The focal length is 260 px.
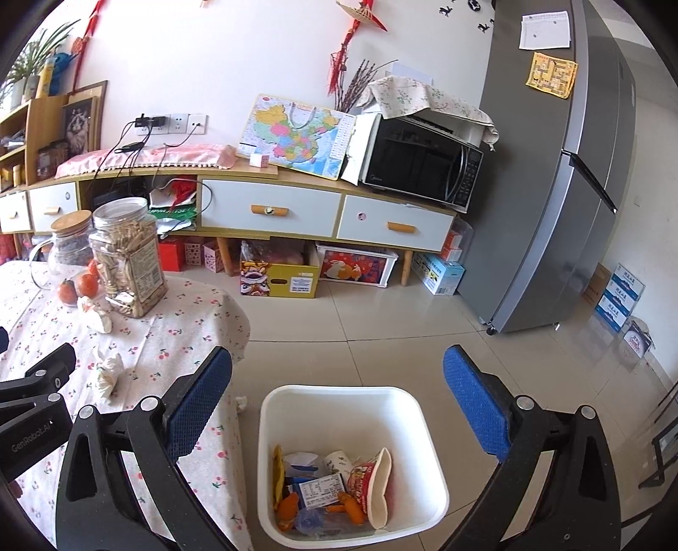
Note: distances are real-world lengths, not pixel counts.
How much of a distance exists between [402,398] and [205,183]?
79.8cm

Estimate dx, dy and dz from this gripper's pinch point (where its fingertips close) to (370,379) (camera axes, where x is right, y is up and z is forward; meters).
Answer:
(0.089, -0.255, 0.567)

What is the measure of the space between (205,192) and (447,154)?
2.757ft

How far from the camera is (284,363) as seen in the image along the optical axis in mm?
681

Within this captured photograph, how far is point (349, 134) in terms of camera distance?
2.981 feet

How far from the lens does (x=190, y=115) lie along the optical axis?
79.2cm

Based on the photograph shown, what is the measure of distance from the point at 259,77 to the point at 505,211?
44.94 inches

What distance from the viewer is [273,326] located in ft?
2.60

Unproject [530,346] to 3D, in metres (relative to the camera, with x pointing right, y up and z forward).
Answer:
(0.901, -0.327, 0.961)

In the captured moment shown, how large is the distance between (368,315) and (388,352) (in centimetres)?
17.8

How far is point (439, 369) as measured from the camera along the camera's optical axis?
77.7 centimetres

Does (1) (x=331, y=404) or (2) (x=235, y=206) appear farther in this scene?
(2) (x=235, y=206)

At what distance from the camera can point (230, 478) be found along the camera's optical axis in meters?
0.17

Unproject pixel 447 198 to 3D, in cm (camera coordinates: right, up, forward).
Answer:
(41.2, 29.7, 90.5)

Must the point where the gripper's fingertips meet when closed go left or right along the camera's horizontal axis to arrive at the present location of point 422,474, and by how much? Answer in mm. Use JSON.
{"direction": "right", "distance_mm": 114}

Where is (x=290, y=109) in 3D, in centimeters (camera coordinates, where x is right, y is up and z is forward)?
(-19.2, 65.8, 86.4)

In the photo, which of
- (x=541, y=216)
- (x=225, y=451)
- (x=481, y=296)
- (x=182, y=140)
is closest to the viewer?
(x=225, y=451)

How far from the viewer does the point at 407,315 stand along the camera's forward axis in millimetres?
1000

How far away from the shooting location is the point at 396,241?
3.303 feet

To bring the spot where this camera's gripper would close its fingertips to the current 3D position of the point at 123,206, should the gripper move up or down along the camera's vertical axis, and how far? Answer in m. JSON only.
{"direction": "up", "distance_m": 0.130}

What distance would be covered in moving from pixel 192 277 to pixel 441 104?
107.8 cm

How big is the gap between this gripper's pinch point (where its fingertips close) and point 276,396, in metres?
0.24

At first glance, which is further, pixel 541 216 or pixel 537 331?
pixel 537 331

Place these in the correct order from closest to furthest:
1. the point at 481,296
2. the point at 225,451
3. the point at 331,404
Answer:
the point at 225,451 < the point at 331,404 < the point at 481,296

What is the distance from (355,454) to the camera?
43.4 cm

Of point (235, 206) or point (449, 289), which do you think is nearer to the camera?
point (235, 206)

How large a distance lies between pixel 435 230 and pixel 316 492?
38.68 inches
